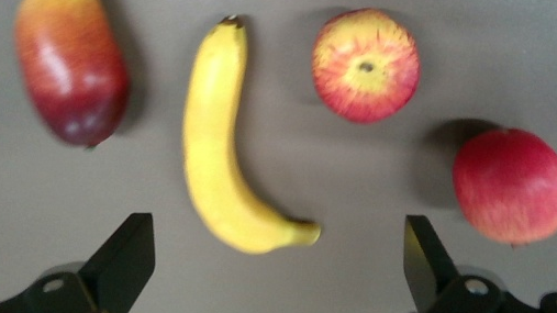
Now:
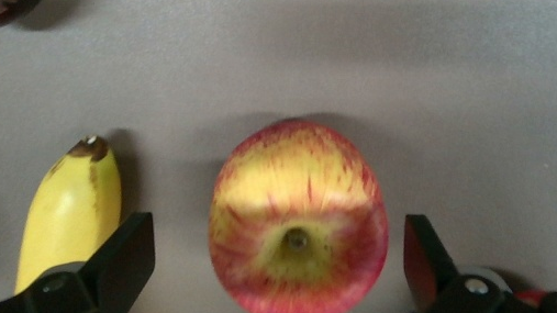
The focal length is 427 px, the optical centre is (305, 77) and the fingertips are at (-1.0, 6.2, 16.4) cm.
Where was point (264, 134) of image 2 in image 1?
[345, 14]
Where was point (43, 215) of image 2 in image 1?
[206, 60]
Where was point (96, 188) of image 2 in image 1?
[238, 44]
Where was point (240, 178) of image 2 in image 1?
[336, 30]
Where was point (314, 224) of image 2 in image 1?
[379, 57]
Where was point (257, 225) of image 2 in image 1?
[347, 55]
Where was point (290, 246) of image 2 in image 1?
[363, 72]
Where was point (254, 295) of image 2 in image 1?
[341, 99]
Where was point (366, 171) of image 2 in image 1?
[409, 32]
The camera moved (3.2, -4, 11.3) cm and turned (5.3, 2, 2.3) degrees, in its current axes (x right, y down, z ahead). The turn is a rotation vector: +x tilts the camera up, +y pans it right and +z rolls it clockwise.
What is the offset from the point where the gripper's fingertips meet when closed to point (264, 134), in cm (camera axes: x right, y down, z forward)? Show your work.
In image 1: (345, 14)
Lens distortion: small
Corrected for the turn = (345, 14) rotated by (-5.3, -2, -2.3) degrees = (328, 53)
Parallax in y = 53 - 134 = -81 px
Pixels from centre = 53 - 77 = -24 px
Depth = (focal length * move down - pixels from centre * move ahead) / parallax = (427 * (-4) - (-24) * 11.3) / (-81) = (-1708 - (-271.2)) / (-81) = -1436.8 / (-81) = 17.7 cm
Right of the camera = (x - centre x) * depth / focal length = (264 - 305) * 17.7 / 427 = -1.7 cm
Down from the camera = (y - centre y) * depth / focal length = (134 - 77) * 17.7 / 427 = 2.4 cm
From the fingertips = (right, down, depth) - fingertips = (-1.7, 2.4, 17.7) - (-1.0, 6.2, 16.4) = (-0.7, -3.8, 1.3) cm
Between the fingers? no
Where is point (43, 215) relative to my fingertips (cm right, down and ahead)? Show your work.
In image 1: (206, 60)
Lens distortion: small
Corrected for the turn = (206, 60) rotated by (-5.3, -2, -2.3) degrees = (190, 104)
Parallax in x = 190 - 43 = 147 px
Pixels from centre = 190 - 305 = -115 px
Depth = (focal length * move right - pixels from centre * move ahead) / parallax = (427 * 3.2 - (-115) * 11.3) / 147 = (1366.4 - (-1299.5)) / 147 = 2665.9 / 147 = 18.1 cm
Right of the camera ~ -11.2 cm
Down from the camera ~ 6.0 cm
From the fingertips = (right, down, depth) - fingertips = (-11.2, 6.0, 18.1) - (-1.0, 6.2, 16.4) = (-10.2, -0.2, 1.7) cm
Between the fingers? no
